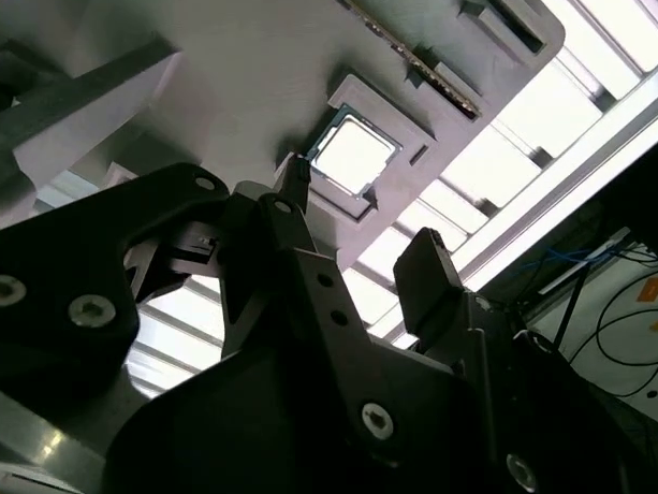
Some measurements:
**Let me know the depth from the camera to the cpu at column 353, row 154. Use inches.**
approximately 8.4 in

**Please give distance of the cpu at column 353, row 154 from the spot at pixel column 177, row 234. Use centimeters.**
approximately 12.9 cm

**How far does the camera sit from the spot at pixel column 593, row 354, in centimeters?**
approximately 139.3 cm

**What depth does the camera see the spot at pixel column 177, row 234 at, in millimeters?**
approximately 102 mm

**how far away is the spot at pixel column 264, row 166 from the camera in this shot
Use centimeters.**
approximately 23.1 cm

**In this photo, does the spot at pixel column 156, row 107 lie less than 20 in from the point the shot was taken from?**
yes

